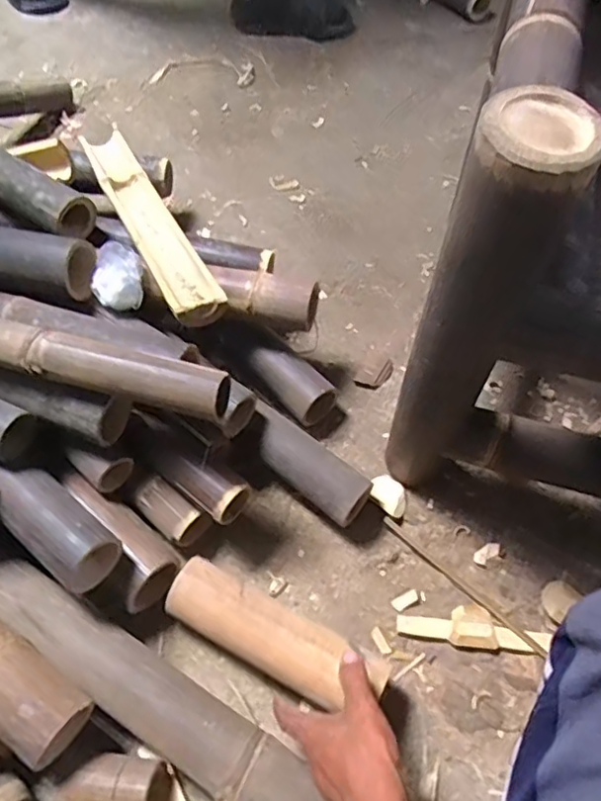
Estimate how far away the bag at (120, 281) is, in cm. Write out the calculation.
Endpoints: (116, 241), (116, 312)
Real size: about 8.9 cm
Size in pixels = 312 - 241 = 71 px
Focal length: about 610 px
Depth = focal length * real size / size in pixels = 610 * 8.9 / 71 = 76.5 cm
